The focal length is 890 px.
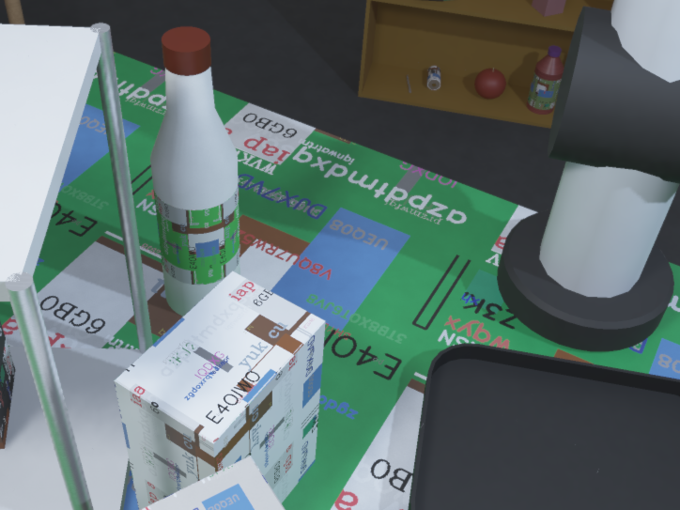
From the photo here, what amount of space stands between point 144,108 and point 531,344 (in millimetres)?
449

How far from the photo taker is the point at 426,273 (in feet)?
2.45

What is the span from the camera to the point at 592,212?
63.9cm

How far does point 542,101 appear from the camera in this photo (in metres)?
2.19

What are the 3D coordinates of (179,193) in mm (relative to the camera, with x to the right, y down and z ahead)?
(-109, -42, 605)

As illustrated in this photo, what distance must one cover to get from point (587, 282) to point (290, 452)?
0.27m

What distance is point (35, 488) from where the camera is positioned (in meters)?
0.57

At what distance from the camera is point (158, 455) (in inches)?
19.39

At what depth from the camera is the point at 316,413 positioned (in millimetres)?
566

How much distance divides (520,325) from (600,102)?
21.2cm

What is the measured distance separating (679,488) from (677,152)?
22.9cm

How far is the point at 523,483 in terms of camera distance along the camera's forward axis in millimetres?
605

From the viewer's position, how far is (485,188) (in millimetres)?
2012

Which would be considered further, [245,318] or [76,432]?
[76,432]

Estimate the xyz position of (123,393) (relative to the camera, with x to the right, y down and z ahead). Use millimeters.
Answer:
(-115, 73, 470)

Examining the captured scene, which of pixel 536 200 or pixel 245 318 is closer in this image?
pixel 245 318
